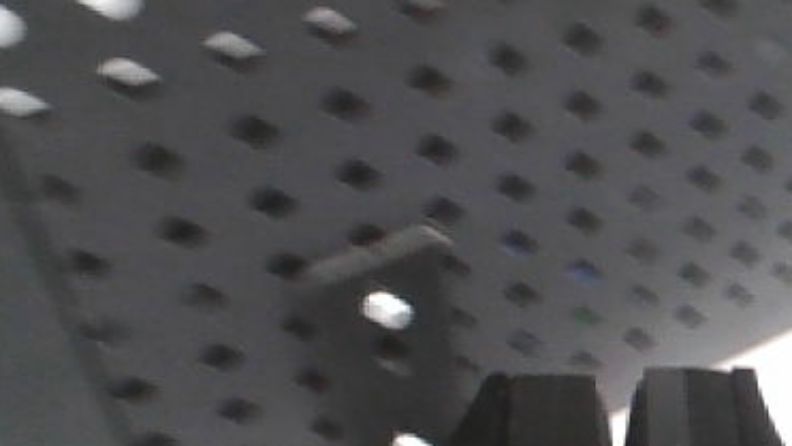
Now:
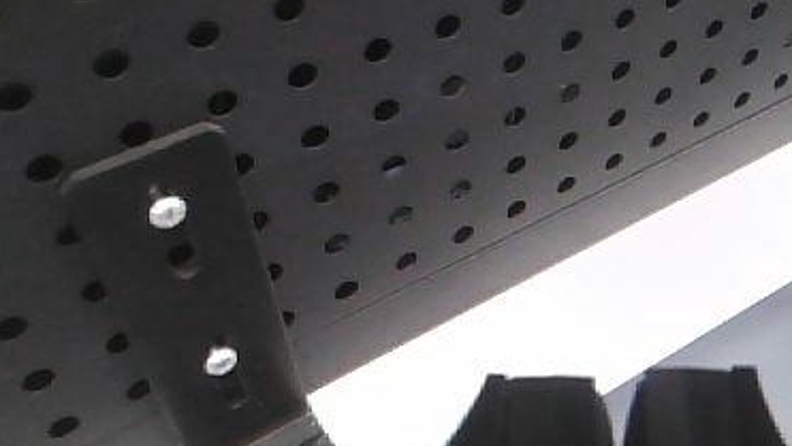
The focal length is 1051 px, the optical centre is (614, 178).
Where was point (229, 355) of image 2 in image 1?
[413, 441]
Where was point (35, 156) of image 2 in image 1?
[277, 255]
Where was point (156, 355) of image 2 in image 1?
[352, 439]
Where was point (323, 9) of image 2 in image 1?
[538, 127]
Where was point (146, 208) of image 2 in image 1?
[362, 301]
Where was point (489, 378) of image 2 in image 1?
on the gripper
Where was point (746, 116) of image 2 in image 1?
out of view
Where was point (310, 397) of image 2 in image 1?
out of view
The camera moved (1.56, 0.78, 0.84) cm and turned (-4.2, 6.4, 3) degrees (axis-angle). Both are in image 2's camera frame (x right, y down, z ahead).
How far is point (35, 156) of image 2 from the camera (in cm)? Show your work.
Same point in image 1: (277, 255)
Lens distortion: small
Without the rotation = (277, 255) rotated by (4.2, -6.4, -3) degrees = (146, 201)
Shift in x = 146 - 35 = 111 px
Pixels from centre = 146 - 614 = -468 px
Depth = (focal length * move right - pixels from centre * move ahead) / shift = (1051 * 1.56 - (-468) * 0.84) / 111 = (1639.56 - (-393.12)) / 111 = 2032.68 / 111 = 18.3 cm
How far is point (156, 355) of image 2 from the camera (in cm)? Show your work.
Same point in image 1: (352, 439)
Lens distortion: small
Without the rotation = (352, 439) rotated by (4.2, -6.4, -3) degrees = (241, 383)
Shift in x = 241 - 156 = 85 px
Pixels from centre = 241 - 614 = -373 px
Depth = (focal length * move right - pixels from centre * move ahead) / shift = (1051 * 1.56 - (-373) * 0.84) / 85 = (1639.56 - (-313.32)) / 85 = 1952.88 / 85 = 23.0 cm
